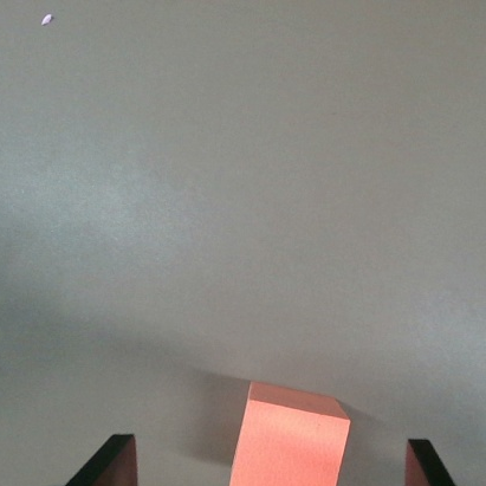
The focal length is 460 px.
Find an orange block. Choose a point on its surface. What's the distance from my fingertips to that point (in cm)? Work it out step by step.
Where the fingertips would meet: at (271, 462), depth ≈ 16.4 cm
Orange block: at (295, 431), depth ≈ 25.9 cm
Ahead = object depth - fingertip depth = 25.9 - 16.4 = 9.5 cm
Right of the fingertips ≈ 0.7 cm
Down from the fingertips ≈ 1.8 cm
Distance = √(ahead² + right² + down²) = √(9.5² + 0.7² + 1.8²) = 9.7 cm
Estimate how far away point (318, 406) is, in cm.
28.3
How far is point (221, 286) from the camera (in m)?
0.319
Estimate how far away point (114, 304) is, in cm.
31.4
